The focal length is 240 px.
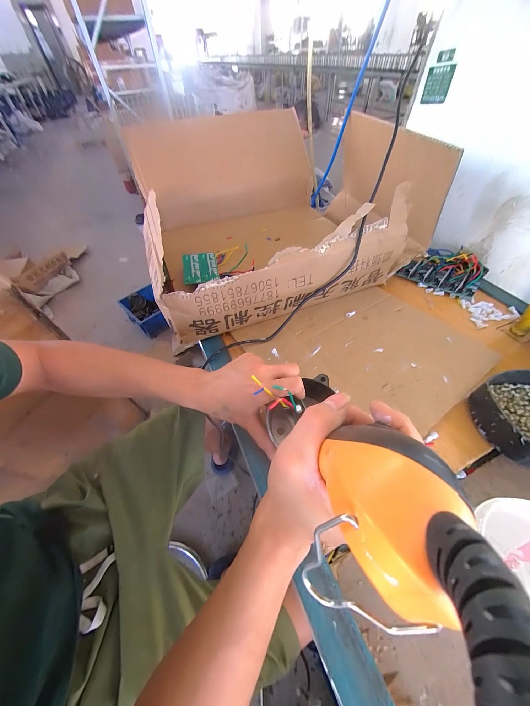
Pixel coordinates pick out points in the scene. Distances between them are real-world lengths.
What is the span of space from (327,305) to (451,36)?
58.4cm

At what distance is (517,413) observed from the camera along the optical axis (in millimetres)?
337

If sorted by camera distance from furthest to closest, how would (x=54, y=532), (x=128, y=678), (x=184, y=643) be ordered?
(x=54, y=532)
(x=128, y=678)
(x=184, y=643)

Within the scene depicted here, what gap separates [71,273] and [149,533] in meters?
2.176

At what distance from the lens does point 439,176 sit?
1.331 feet

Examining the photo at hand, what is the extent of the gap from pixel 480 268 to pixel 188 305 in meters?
0.622

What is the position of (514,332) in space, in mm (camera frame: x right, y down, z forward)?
(468, -39, 448)

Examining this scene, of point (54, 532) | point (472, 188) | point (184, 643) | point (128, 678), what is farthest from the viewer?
point (472, 188)

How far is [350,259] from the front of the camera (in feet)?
1.370

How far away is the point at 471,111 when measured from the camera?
48.7 cm

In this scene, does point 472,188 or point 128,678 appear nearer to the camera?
point 128,678

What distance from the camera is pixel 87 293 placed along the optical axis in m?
1.852

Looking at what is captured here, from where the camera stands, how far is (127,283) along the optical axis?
1947 mm

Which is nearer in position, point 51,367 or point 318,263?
point 51,367

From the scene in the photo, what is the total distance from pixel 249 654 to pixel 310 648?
0.882 metres

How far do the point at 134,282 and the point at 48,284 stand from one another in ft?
1.888

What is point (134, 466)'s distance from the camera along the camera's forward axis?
465mm

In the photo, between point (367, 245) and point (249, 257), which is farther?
point (249, 257)

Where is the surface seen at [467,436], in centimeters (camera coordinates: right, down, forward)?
(28.2, 11.6, 33.2)

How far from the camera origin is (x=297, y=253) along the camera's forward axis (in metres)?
0.391

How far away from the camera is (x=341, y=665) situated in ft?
0.700

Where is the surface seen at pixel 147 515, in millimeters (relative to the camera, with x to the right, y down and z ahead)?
(-205, 284, 418)

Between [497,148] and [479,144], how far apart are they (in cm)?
4.2
